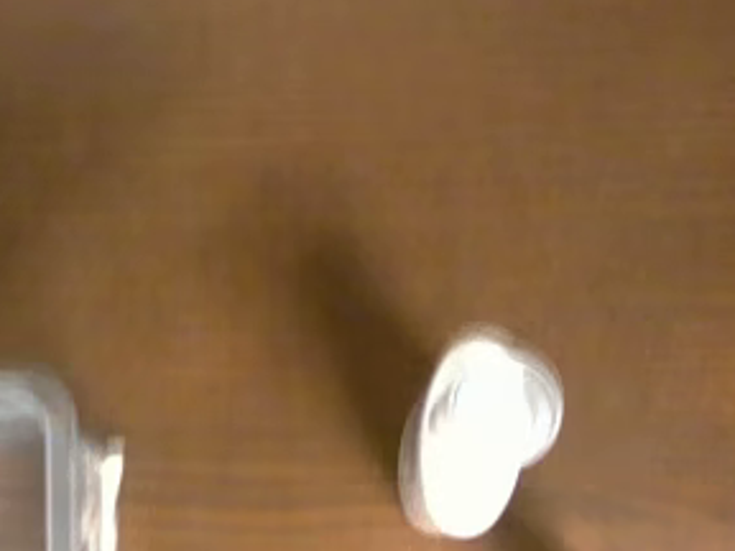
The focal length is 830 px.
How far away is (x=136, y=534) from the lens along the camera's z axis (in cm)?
33.8

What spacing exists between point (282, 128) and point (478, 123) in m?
0.094

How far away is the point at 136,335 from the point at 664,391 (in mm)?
232

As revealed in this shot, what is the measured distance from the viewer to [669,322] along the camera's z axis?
375 mm

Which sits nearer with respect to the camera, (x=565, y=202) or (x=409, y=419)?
(x=409, y=419)

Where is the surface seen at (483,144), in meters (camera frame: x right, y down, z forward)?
(0.054, -0.062, 0.398)

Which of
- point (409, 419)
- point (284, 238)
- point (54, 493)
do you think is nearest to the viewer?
point (54, 493)

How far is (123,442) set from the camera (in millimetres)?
349

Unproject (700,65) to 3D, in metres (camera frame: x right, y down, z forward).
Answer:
(0.161, -0.102, 0.415)

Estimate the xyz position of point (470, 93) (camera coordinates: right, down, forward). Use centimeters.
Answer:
(4.9, -8.8, 40.6)

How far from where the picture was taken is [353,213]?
38.5 cm

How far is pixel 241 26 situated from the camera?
0.412 metres

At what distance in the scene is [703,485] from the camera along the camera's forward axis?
13.93 inches

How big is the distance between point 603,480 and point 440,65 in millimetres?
207

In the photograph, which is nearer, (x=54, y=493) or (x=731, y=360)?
(x=54, y=493)

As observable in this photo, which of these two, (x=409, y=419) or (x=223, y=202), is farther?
(x=223, y=202)

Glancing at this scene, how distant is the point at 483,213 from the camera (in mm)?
387

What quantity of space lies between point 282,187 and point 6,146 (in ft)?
0.444

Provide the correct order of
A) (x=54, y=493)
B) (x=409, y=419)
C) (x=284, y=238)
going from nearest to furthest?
(x=54, y=493)
(x=409, y=419)
(x=284, y=238)

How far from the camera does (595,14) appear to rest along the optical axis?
16.58 inches

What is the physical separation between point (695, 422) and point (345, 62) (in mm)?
230

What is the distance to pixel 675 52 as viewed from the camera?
1.366 ft

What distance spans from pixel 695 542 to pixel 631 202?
151 millimetres
